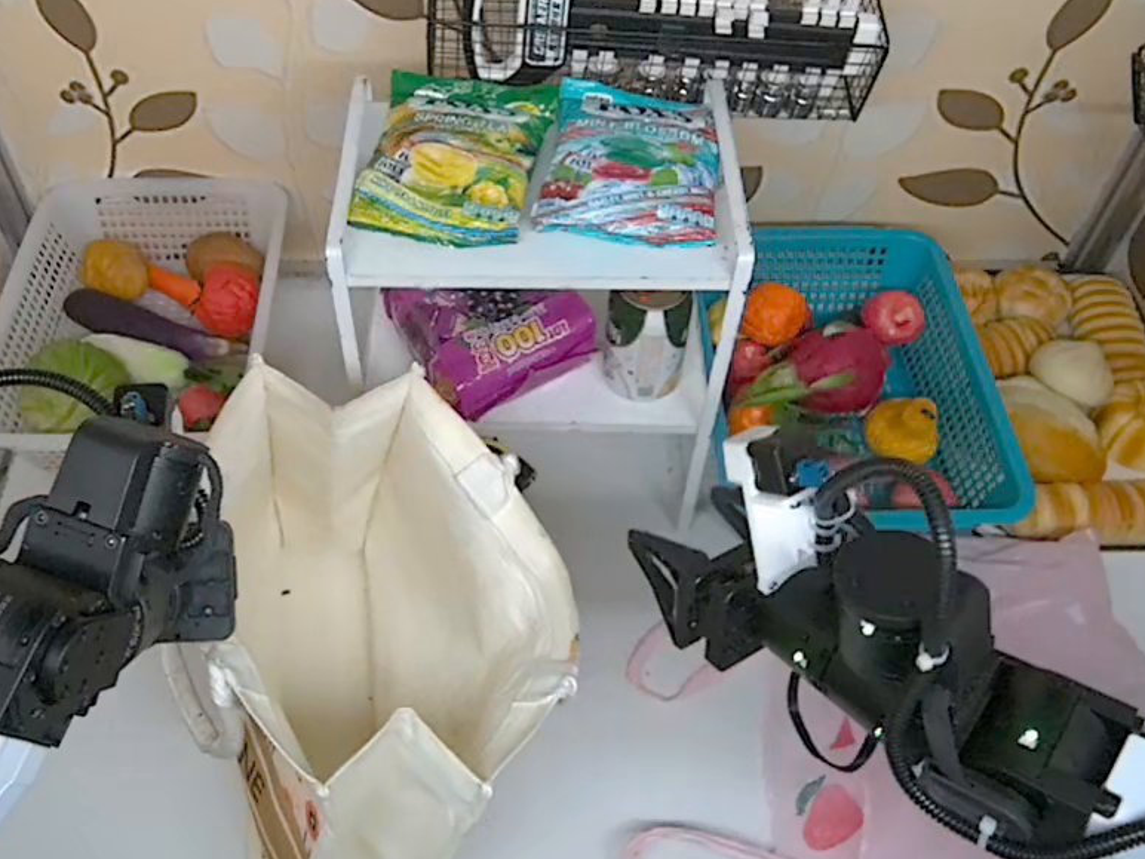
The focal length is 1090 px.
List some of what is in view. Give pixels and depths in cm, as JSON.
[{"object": "red tomato", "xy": [229, 301], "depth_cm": 109.1}, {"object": "brown potato", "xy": [111, 267], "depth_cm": 114.0}, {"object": "orange fruit", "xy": [776, 312], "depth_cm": 104.8}, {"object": "pink dragon fruit", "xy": [843, 371], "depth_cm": 102.8}]
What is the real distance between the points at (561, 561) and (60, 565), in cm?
33.0
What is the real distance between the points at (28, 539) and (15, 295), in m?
0.653
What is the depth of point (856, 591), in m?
0.540
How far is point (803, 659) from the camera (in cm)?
61.5
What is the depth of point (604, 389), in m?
0.910
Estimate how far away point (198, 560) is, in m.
0.621
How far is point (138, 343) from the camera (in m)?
1.094
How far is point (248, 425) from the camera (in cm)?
74.8
